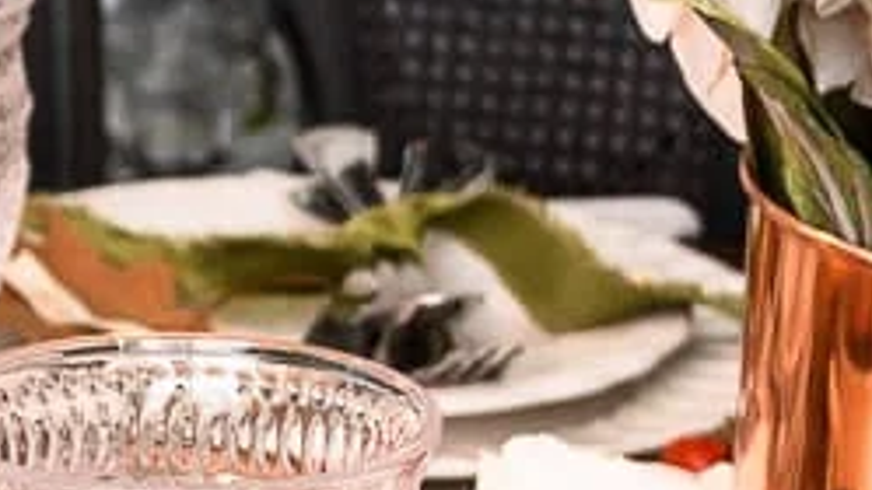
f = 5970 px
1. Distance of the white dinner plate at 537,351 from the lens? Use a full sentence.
From the lens, the white dinner plate at 537,351 is about 1.51 m away.
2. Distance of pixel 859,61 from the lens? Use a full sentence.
From the lens, pixel 859,61 is about 1.18 m away.
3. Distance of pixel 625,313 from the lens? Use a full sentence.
From the lens, pixel 625,313 is about 1.53 m away.
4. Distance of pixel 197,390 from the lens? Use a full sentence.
From the lens, pixel 197,390 is about 1.11 m away.
